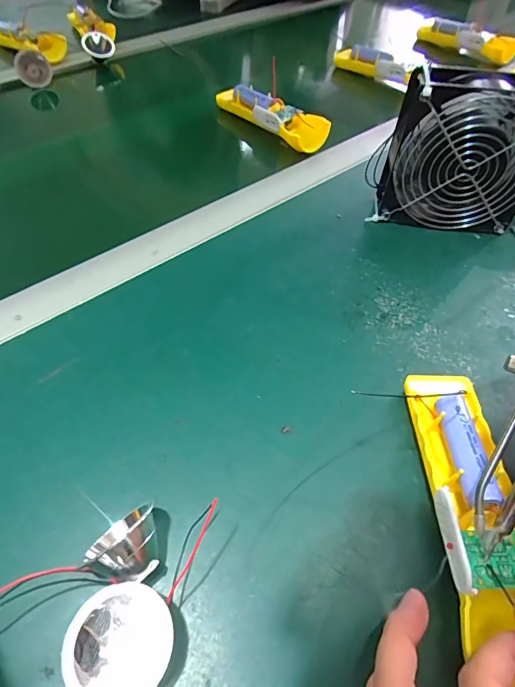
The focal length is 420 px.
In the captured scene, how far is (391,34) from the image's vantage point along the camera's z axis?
105.1cm

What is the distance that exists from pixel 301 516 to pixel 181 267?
21.3 centimetres

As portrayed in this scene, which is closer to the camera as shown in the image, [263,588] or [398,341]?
[263,588]

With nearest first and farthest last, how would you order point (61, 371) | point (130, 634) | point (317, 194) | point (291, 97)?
point (130, 634), point (61, 371), point (317, 194), point (291, 97)

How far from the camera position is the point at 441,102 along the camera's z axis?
313 mm

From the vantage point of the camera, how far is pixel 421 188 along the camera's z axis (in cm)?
36.9

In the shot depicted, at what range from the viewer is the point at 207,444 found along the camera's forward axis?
0.875 ft

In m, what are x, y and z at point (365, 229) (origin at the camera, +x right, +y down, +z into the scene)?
(0.102, -0.108, 0.399)

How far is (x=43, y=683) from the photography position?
0.192m

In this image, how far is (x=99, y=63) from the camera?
61.5cm

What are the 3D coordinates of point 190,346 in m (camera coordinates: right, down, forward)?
(-0.048, 0.003, 0.308)

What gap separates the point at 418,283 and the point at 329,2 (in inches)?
30.38

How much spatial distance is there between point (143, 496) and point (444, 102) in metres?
0.343

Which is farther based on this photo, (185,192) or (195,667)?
(185,192)

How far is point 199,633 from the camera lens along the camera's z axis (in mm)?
206

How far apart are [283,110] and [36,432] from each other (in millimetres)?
432

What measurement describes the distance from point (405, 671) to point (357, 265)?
11.13 inches

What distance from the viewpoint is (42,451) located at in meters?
0.260

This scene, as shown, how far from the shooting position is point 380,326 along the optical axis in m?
0.327

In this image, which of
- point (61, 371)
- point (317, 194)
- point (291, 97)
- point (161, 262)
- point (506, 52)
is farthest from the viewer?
point (291, 97)

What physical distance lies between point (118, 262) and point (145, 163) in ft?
2.538

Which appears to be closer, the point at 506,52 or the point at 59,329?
the point at 59,329

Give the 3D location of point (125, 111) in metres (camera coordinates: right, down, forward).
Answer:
(-0.293, -0.516, 0.941)
